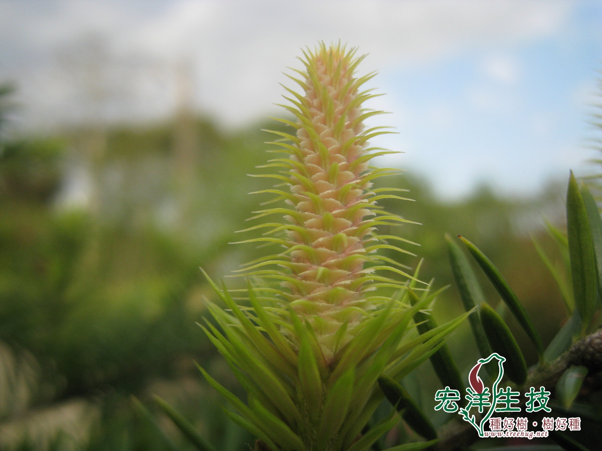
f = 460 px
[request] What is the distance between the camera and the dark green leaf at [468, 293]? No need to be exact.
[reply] The dark green leaf at [468, 293] sits about 3 in away.
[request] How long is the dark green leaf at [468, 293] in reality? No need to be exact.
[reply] Around 1 in long.
